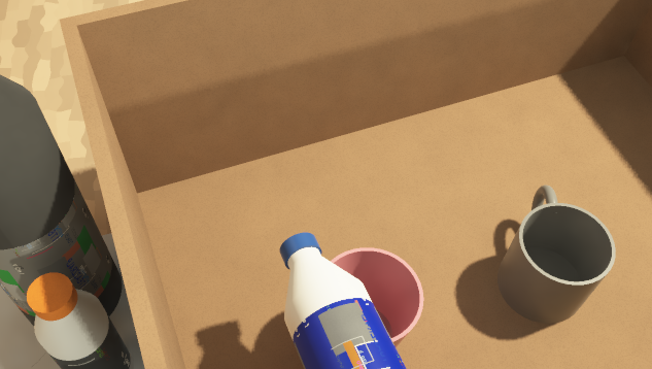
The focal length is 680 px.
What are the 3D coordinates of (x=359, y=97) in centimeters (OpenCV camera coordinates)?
(3.4, -8.8, 68.7)

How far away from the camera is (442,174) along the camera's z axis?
0.700m

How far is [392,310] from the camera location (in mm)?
587

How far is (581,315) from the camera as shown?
61.3 cm

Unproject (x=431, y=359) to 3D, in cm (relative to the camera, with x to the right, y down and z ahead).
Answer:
(9.1, 15.2, 58.5)

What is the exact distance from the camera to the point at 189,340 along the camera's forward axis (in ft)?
1.928

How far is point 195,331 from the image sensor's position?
593 millimetres

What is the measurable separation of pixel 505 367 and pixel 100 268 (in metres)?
0.354

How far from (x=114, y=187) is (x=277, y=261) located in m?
0.245

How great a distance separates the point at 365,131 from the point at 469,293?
211 millimetres

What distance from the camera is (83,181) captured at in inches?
27.04

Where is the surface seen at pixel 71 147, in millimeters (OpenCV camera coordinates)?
(-268, -38, 711)

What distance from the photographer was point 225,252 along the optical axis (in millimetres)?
640

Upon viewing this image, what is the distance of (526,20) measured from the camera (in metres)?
0.688

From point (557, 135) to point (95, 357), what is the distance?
516 millimetres

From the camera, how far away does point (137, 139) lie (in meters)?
0.616

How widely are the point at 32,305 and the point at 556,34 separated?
0.573 metres
